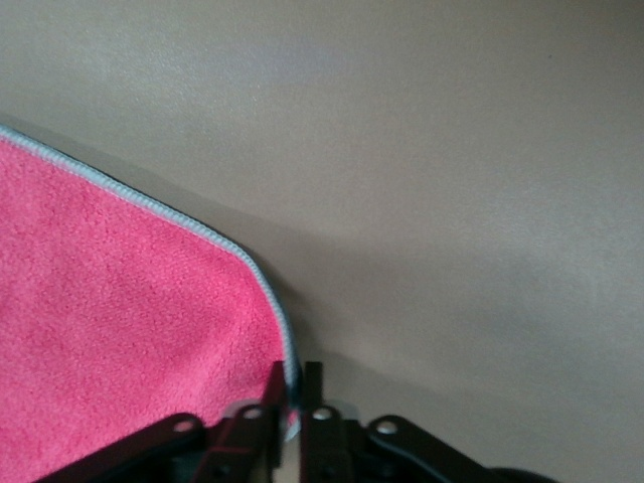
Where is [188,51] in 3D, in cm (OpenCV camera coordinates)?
(-5.7, -8.1, 16.3)

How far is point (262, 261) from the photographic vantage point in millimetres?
176

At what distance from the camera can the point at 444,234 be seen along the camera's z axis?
174 mm

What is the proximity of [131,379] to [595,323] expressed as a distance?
21.7 cm

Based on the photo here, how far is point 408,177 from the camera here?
170 millimetres

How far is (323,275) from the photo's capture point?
0.176 metres

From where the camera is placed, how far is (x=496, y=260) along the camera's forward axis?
0.175 metres

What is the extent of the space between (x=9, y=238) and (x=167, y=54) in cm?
10.6

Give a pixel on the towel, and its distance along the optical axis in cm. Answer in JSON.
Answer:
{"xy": [121, 332], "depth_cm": 17.7}

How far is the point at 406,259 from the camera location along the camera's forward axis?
0.575 ft

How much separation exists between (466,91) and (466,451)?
0.168 metres

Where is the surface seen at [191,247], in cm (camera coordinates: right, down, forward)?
(-5.8, 0.2, 17.1)

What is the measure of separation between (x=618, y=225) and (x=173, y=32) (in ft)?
0.692

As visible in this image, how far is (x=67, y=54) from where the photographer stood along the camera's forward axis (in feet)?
0.538

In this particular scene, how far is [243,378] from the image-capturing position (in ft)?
0.566
